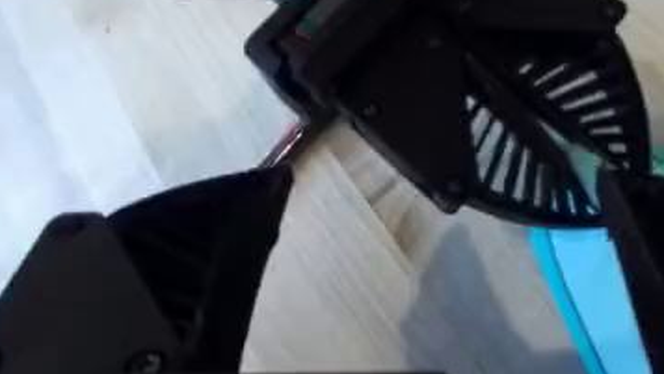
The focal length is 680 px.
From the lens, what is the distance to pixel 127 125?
1.433 ft

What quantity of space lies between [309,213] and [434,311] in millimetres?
85

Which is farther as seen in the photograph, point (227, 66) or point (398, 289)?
point (227, 66)

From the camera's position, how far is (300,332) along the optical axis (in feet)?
1.160

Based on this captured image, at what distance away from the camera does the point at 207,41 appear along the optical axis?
42.1 centimetres

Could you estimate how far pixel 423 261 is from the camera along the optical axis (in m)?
0.329

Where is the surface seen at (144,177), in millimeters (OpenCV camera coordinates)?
(-108, -7, 422)

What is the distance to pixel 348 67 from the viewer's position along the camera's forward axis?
0.671 ft

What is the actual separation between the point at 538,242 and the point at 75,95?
1.044 feet

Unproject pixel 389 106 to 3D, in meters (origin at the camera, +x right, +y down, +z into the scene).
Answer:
(0.018, -0.025, 0.208)

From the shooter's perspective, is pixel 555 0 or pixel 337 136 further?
pixel 337 136

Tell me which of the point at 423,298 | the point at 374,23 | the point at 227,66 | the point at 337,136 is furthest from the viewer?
the point at 227,66

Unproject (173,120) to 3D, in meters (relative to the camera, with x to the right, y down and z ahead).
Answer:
(-0.092, -0.041, 0.421)

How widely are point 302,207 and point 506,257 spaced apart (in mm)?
113

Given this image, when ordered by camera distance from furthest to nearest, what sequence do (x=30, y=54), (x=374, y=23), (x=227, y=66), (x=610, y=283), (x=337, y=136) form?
(x=30, y=54) → (x=227, y=66) → (x=337, y=136) → (x=610, y=283) → (x=374, y=23)

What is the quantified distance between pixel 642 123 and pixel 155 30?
0.323 m

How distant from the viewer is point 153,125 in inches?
16.81

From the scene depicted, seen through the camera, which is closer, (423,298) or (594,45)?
(594,45)

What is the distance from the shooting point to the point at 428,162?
0.676 ft

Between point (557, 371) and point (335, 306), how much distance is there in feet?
0.366

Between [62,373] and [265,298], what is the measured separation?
251 millimetres

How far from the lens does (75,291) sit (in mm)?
135

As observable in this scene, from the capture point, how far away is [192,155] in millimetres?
408
